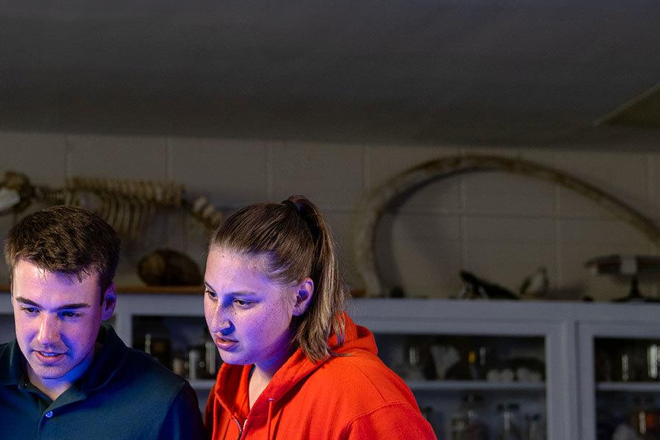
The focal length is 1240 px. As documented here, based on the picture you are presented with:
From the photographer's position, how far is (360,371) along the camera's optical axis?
190 cm

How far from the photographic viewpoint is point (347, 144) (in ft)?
18.3

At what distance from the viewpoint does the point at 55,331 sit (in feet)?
6.62

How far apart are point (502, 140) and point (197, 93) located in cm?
148

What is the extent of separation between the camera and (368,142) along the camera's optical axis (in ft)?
18.2

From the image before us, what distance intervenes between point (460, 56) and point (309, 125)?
1.07 m

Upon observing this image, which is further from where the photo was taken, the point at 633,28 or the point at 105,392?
the point at 633,28

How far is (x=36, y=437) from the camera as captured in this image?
6.89 feet

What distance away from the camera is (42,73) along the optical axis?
4.47 meters

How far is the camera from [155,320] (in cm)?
501

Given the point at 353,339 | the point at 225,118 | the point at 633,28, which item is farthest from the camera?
the point at 225,118

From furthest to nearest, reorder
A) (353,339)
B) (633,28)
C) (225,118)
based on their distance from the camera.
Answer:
(225,118), (633,28), (353,339)

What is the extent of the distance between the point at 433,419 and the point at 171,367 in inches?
45.7

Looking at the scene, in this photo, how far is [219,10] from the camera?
12.7 ft

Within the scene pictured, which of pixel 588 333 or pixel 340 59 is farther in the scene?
pixel 588 333

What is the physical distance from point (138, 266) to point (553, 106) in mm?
1783

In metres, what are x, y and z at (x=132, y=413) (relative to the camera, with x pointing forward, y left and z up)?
(2.13, 0.34, -0.34)

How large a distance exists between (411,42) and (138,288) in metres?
1.45

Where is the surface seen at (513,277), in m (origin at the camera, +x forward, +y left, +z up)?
(5.68, -0.83, -0.26)

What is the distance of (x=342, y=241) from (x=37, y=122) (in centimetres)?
142

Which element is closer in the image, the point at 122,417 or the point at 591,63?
the point at 122,417

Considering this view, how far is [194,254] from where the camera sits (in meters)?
5.34

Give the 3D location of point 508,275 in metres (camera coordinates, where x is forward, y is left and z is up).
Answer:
(5.67, -0.80, -0.25)
